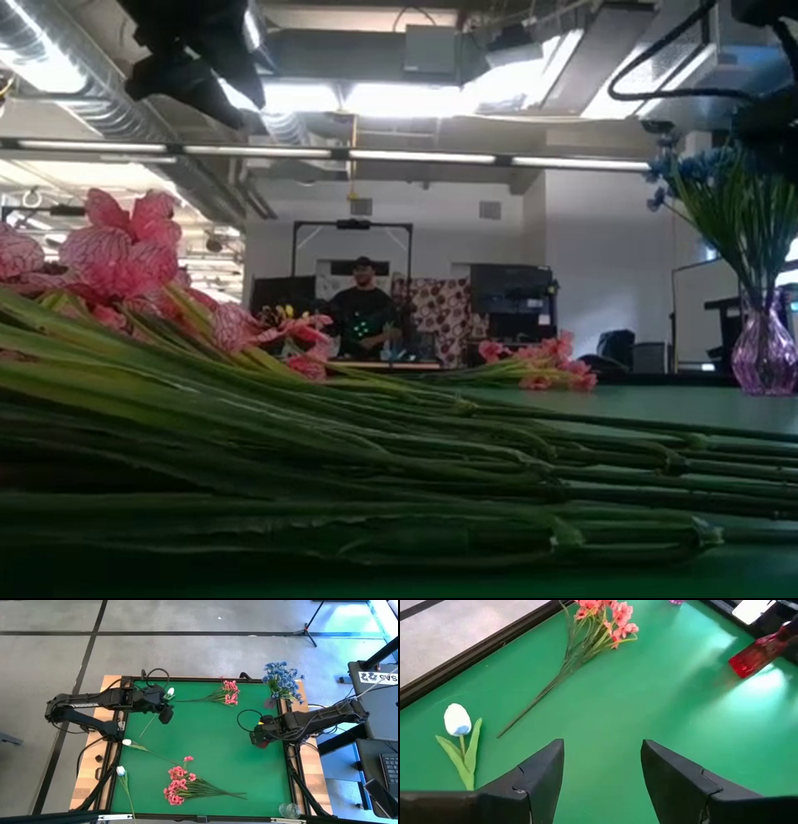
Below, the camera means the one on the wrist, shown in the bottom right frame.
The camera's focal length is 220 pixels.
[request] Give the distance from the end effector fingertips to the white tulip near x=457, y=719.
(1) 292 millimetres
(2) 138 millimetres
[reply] 1
